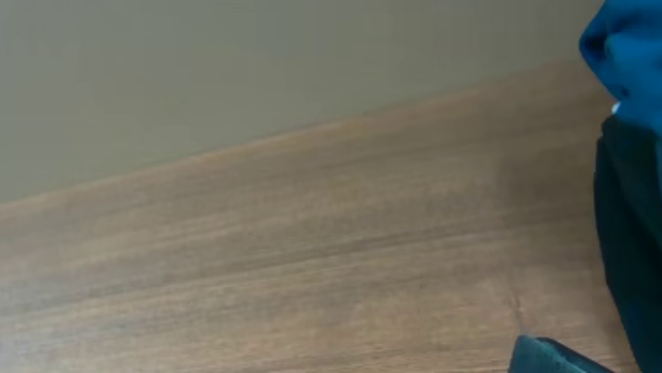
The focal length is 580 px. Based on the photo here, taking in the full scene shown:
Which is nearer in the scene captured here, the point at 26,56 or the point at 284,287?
the point at 284,287

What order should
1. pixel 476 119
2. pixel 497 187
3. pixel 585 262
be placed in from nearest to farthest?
pixel 585 262 → pixel 497 187 → pixel 476 119

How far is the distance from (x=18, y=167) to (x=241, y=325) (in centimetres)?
42.0

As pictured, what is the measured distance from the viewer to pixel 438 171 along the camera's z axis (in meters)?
0.495

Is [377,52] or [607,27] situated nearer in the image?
[607,27]

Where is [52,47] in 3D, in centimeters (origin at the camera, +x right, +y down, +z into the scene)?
(-29.4, -14.7, 57.2)

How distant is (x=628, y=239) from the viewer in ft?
1.164

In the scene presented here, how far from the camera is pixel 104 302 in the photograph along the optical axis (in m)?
0.448

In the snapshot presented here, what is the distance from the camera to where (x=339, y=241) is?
17.51 inches

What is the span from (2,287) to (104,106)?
21.8 cm

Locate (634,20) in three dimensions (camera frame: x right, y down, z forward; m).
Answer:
(0.169, -0.094, 0.350)

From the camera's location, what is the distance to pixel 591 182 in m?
0.435

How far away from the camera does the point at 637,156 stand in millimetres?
380

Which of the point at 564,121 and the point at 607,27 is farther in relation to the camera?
the point at 564,121

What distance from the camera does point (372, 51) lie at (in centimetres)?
59.2

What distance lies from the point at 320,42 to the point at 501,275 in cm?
30.8

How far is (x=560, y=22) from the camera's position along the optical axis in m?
0.585

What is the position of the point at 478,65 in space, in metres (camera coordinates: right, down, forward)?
(0.144, -0.122, 0.605)

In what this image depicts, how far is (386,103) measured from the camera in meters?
0.623

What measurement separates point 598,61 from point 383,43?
0.233 metres

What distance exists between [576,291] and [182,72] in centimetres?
41.8

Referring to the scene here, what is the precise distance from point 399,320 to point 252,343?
0.093 meters

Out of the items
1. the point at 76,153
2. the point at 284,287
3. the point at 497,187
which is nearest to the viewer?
the point at 284,287
